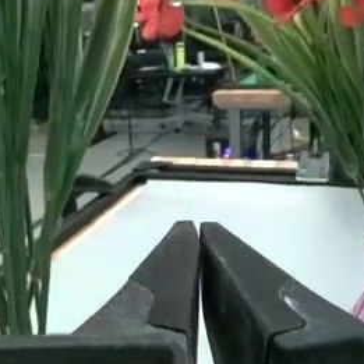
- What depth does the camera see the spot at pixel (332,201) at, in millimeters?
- Estimated at 695 mm.
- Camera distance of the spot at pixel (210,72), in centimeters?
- 468.2 cm, roughly.
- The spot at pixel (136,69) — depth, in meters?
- Roughly 4.762 m from the viewpoint.
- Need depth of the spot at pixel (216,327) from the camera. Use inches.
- I'd estimate 3.4 in.
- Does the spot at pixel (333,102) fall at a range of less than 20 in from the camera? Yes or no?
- Yes.
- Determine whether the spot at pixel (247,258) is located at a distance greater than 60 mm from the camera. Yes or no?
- Yes.
